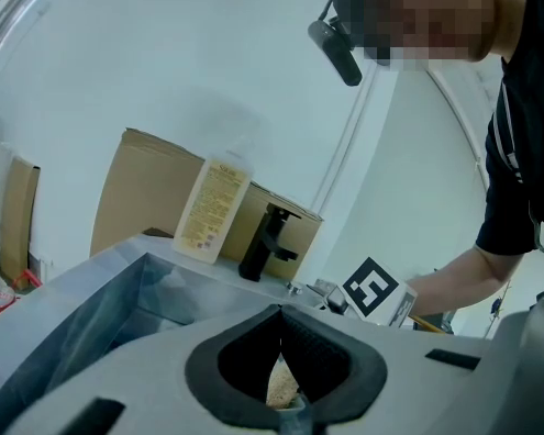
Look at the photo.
Please report the distance between the lens and the black tap near (265, 238).
301 mm
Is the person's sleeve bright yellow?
No, it's dark.
From this vantage point, how far off is the pale bottle near (209, 210)?
308 mm
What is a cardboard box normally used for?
It is normally used for storing or shipping things.
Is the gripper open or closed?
The gripper looks closed, with its tips close together.
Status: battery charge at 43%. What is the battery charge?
The battery charge is 43%.
